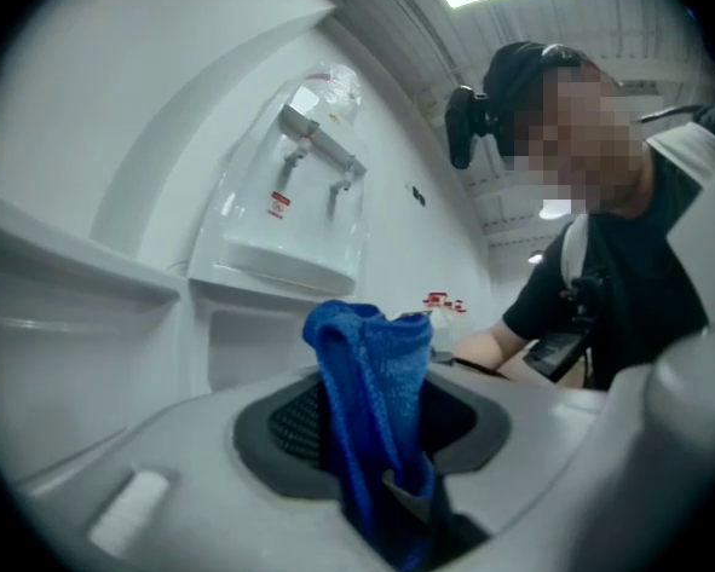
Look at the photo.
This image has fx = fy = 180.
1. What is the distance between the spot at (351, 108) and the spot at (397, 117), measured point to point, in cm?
131.5
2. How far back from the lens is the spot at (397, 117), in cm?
127.8
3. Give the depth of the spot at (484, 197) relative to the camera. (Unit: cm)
269.3
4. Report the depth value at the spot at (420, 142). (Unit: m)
1.553
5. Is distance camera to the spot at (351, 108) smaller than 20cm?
No
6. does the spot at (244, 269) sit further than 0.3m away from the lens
No
